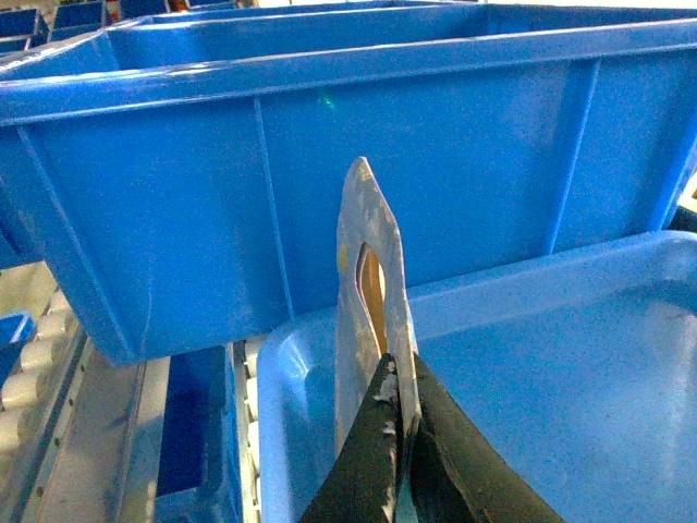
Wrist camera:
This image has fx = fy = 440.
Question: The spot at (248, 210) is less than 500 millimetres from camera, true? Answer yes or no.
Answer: yes

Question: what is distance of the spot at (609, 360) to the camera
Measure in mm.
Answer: 275 millimetres

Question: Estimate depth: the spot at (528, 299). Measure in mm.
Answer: 311 millimetres

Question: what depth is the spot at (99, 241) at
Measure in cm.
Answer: 22.6 centimetres

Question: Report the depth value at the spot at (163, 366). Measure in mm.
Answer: 299 millimetres

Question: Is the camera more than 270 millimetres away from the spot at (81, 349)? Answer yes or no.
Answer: yes

